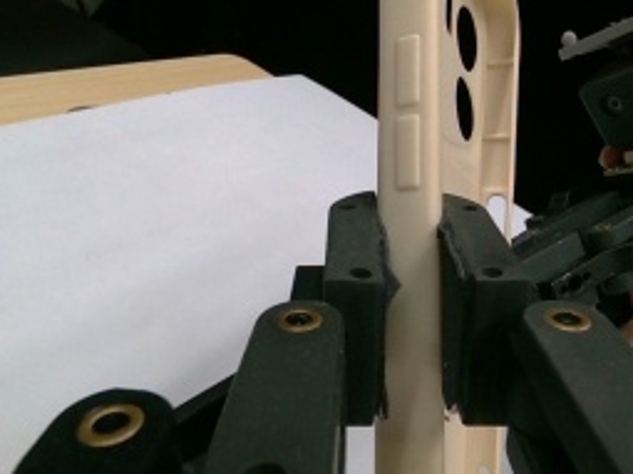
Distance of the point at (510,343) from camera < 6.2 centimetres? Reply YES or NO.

NO

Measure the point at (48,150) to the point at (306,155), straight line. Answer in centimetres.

19.6 centimetres

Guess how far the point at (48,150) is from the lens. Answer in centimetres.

37.3 centimetres

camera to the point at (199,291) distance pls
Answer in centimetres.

31.4 centimetres

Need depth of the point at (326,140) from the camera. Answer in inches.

20.0 inches

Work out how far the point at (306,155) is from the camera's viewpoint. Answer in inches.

18.6 inches

